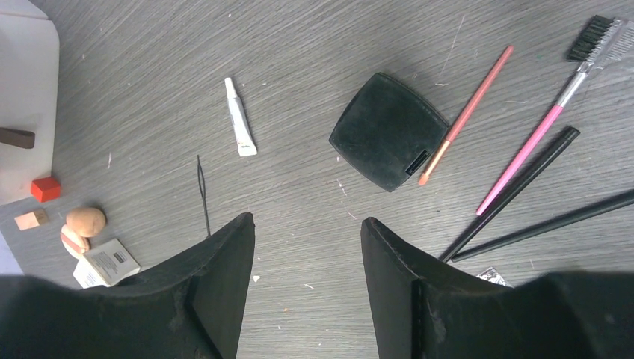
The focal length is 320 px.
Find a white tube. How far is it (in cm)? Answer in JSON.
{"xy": [247, 149], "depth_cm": 30.1}
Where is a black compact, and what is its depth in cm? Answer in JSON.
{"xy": [390, 127], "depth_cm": 22.3}
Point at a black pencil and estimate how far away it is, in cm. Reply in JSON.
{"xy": [571, 132], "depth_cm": 19.1}
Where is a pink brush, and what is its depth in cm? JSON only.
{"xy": [604, 43], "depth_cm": 17.5}
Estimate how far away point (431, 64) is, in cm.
21.9
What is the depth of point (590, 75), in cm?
18.5
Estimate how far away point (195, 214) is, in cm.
36.5
